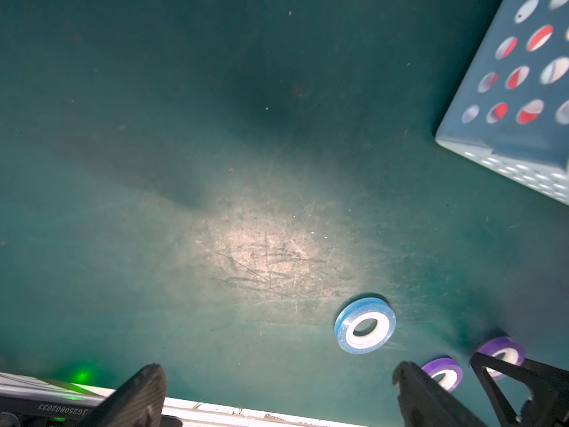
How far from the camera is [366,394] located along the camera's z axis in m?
0.255

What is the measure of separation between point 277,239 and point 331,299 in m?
0.072

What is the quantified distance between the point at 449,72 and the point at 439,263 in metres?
0.134

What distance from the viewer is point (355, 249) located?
0.591ft

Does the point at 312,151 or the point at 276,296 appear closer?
the point at 312,151

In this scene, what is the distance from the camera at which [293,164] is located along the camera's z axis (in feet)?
0.491

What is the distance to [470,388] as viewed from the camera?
28.1 centimetres

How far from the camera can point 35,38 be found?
111 mm

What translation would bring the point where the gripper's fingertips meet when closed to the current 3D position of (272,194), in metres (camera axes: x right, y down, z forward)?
(-0.007, -0.066, 0.062)

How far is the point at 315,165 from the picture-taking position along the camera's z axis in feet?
0.499

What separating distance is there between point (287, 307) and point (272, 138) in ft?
0.402

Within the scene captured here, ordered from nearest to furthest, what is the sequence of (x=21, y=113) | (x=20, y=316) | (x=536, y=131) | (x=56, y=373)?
1. (x=536, y=131)
2. (x=21, y=113)
3. (x=20, y=316)
4. (x=56, y=373)

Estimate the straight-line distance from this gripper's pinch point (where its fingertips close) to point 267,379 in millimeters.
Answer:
159

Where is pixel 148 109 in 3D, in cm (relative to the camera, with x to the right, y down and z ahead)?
(-7.2, -5.1, 12.7)

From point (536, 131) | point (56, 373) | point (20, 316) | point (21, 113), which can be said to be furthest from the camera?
point (56, 373)

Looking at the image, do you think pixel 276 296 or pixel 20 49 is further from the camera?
pixel 276 296

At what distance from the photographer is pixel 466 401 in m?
0.293

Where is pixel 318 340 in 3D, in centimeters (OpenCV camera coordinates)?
(3.1, 10.7, 21.1)

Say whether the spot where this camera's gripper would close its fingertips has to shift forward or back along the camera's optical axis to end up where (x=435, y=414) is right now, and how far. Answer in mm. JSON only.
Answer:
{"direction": "back", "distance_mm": 26}

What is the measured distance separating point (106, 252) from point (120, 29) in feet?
0.380

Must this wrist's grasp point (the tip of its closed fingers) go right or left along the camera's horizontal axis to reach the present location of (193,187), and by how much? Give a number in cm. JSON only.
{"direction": "left", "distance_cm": 5.5}

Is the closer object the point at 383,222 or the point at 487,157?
the point at 487,157

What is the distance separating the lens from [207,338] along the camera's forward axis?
190 mm

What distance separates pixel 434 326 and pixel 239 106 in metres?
0.252

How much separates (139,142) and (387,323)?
226mm

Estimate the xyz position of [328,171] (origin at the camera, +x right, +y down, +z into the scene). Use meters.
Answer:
(0.028, -0.025, 0.155)

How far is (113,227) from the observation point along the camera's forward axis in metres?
0.146
